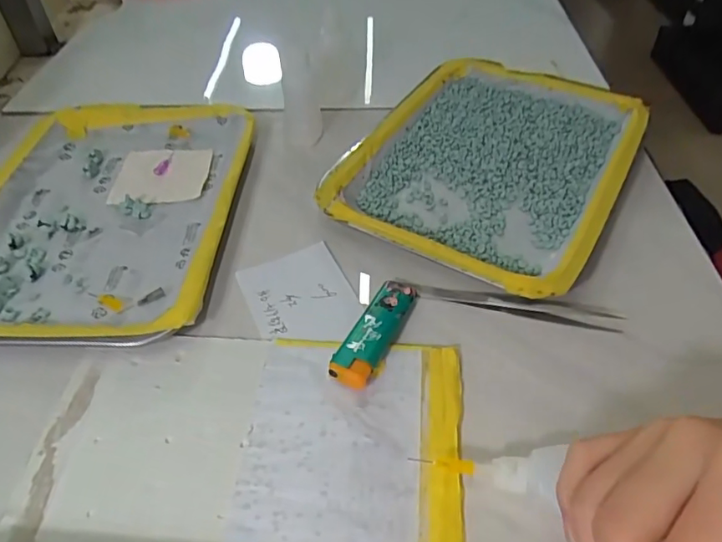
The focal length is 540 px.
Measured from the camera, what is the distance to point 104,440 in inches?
11.16

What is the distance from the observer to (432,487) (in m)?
0.26

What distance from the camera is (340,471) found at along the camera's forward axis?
265 mm

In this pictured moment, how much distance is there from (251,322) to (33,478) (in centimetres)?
13.5

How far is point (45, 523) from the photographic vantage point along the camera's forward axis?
25.4cm

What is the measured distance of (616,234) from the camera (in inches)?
14.41

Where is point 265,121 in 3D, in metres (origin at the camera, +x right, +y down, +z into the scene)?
(-0.086, -0.134, 0.488)

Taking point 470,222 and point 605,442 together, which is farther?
point 470,222

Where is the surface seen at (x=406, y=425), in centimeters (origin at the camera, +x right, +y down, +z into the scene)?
(2.4, 8.0, 28.0)

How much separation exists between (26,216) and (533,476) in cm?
39.5

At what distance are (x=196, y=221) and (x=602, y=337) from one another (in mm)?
285

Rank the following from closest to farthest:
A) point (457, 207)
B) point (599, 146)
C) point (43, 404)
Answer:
point (43, 404) → point (457, 207) → point (599, 146)

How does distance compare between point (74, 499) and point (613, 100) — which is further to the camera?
point (613, 100)

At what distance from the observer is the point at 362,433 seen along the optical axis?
0.28m

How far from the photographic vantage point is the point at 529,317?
12.87 inches

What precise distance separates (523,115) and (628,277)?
0.19 meters

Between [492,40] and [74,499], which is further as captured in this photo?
[492,40]

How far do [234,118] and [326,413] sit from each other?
11.55 inches

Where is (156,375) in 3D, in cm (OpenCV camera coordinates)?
(-11.6, 5.9, 30.7)

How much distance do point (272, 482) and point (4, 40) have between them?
0.62 m

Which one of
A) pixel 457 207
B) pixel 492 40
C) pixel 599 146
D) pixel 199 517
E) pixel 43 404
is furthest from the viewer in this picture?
pixel 492 40

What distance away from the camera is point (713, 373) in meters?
0.30

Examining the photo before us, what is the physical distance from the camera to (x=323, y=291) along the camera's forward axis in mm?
351
